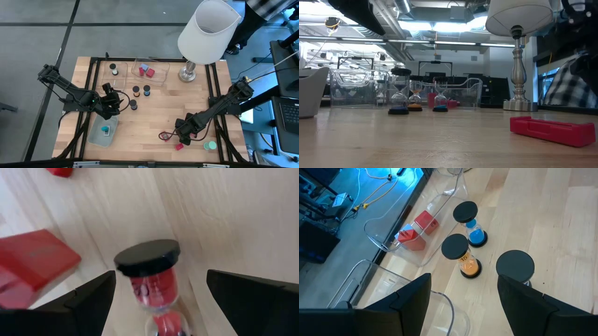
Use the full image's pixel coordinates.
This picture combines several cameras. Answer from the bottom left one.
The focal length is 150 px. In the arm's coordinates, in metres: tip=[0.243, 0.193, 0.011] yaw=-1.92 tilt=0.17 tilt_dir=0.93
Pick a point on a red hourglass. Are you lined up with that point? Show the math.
Red hourglass: pixel (150, 280)
Where the gripper would land: (163, 277)
Error right in the image ~ -0.009 m
Error up in the image ~ 0.003 m
Image right, in the arm's axes = (cos(yaw), sin(yaw)) = (cos(-1.92), sin(-1.92)) = (-0.342, -0.940)
Image up, in the arm's axes = (-sin(yaw), cos(yaw)) = (0.940, -0.342)
Move = error right * image right + error up * image up = -0.009 * (-0.342, -0.940) + 0.003 * (0.940, -0.342) = (0.006, 0.007) m
New position = tip + move = (0.243, 0.193) + (0.006, 0.007) = (0.249, 0.200) m
Distance to move = sqrt(0.006**2 + 0.007**2) = 0.009 m
Lined up (within 0.02 m)? 0.009 < 0.02, so yes
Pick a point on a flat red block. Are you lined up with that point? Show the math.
Flat red block: pixel (32, 263)
Where the gripper would land: (163, 277)
Error right in the image ~ -0.089 m
Error up in the image ~ 0.012 m
Image right, in the arm's axes = (cos(yaw), sin(yaw)) = (cos(-1.92), sin(-1.92)) = (-0.342, -0.940)
Image up, in the arm's axes = (-sin(yaw), cos(yaw)) = (0.940, -0.342)
Move = error right * image right + error up * image up = -0.089 * (-0.342, -0.940) + 0.012 * (0.940, -0.342) = (0.042, 0.080) m
New position = tip + move = (0.243, 0.193) + (0.042, 0.080) = (0.285, 0.273) m
Distance to move = sqrt(0.042**2 + 0.080**2) = 0.090 m
Lined up (within 0.02 m)? 0.090 >= 0.02, so no
